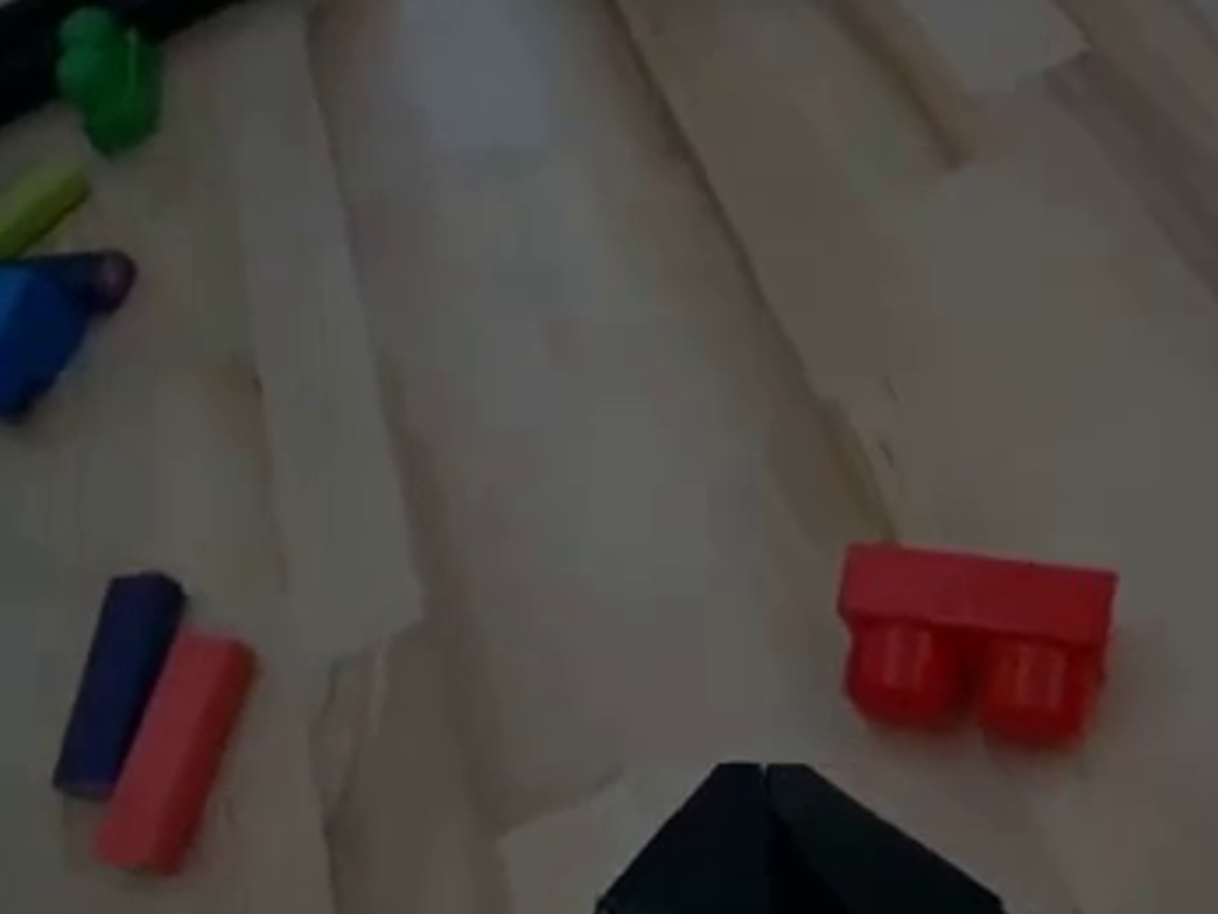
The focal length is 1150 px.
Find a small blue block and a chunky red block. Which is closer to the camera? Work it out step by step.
Small blue block: at (141, 611), depth ≈ 38.1 cm
Chunky red block: at (974, 625), depth ≈ 26.9 cm
Compare the depths: 26.9 < 38.1
Closer: chunky red block
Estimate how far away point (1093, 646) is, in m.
0.26
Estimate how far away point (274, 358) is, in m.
0.44
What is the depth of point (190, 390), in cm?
45.0
